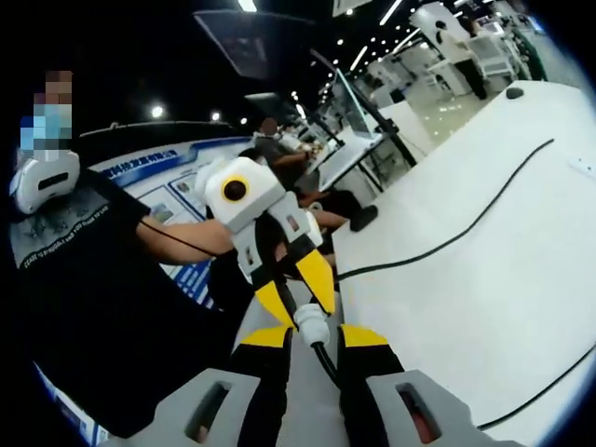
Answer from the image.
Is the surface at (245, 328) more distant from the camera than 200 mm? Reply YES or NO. YES
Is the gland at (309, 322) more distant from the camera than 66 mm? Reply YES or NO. YES
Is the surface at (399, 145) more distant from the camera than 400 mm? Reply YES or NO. YES
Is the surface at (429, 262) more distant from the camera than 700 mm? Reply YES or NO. NO
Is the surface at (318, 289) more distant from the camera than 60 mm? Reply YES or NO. YES
